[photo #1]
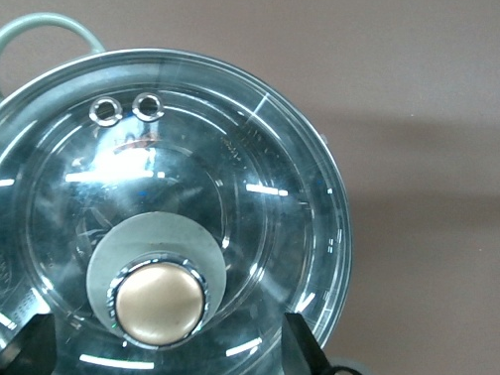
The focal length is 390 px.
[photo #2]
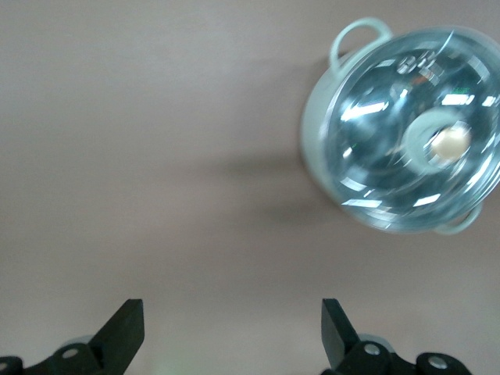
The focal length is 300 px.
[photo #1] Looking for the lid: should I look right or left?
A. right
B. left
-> B. left
